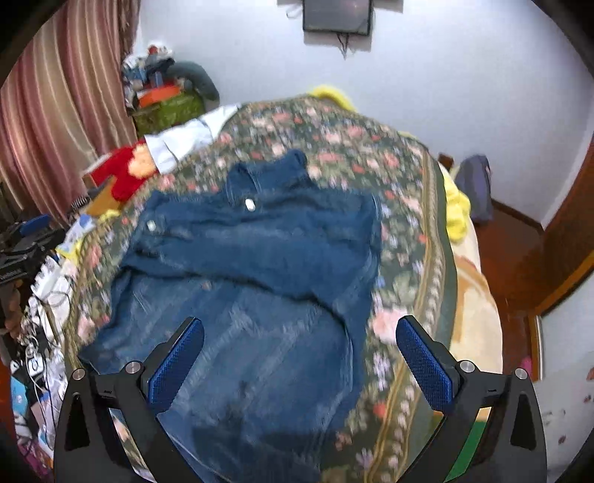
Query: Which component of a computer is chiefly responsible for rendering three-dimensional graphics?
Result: The graphics processing unit.
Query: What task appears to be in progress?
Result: Folding or arranging clothing on a bed.
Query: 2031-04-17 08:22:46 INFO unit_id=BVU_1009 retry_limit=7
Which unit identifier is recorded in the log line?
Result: The recorded unit identifier is BVU_1009.
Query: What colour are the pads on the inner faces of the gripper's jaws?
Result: The pads are blue.
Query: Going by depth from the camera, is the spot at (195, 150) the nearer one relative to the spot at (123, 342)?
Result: No
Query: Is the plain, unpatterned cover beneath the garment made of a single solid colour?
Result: No, it has a floral pattern.
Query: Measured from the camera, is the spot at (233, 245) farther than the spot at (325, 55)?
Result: No
